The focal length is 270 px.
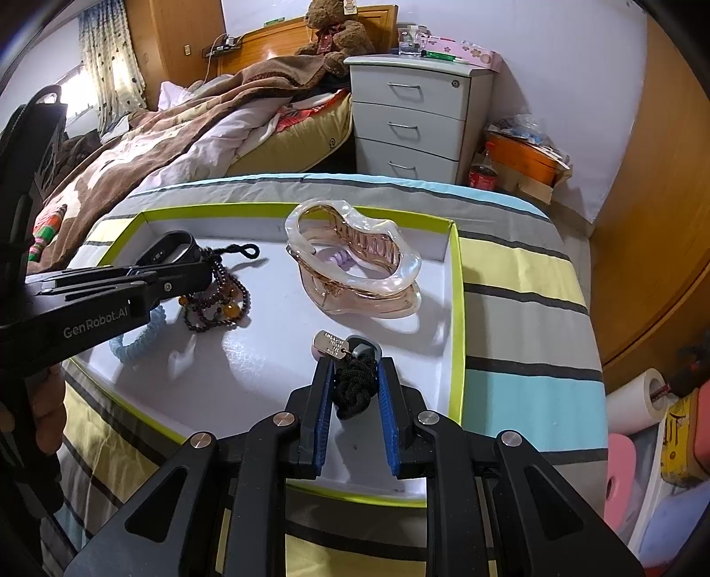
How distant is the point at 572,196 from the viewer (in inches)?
33.86

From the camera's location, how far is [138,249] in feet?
0.66

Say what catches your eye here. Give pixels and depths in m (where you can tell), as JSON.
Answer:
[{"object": "black knotted cord", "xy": [355, 386]}, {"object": "metal tag", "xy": [331, 344], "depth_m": 0.122}]

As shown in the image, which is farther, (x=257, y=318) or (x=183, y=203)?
(x=183, y=203)

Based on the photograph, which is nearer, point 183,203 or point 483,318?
point 483,318

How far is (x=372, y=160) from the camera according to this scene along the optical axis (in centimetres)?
89.9

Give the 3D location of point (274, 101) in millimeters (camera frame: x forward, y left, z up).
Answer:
(665, 248, 614)

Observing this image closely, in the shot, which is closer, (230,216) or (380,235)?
(380,235)

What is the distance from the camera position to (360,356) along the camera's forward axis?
0.12 metres

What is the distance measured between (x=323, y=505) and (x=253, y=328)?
10.5 centimetres

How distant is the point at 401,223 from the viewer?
0.539ft

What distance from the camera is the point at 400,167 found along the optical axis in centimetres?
85.8

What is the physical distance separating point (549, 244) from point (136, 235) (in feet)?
1.23

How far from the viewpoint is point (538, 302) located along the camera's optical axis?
15.3 cm

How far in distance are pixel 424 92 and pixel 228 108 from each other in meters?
0.55

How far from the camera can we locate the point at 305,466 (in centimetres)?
6.1

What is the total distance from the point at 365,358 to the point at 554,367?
11.5 centimetres

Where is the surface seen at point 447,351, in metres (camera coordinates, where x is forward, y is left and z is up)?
(0.127, -0.046, -0.026)
